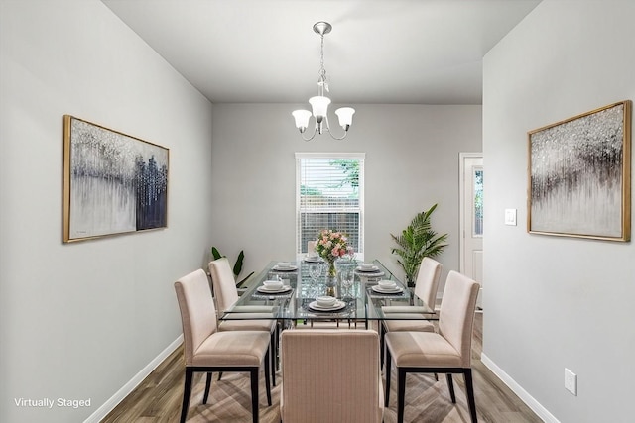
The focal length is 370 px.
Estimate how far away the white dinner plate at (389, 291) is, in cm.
252.1
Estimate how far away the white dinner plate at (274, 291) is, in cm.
255.9
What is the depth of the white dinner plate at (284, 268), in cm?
336.9
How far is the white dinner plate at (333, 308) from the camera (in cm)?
210.4
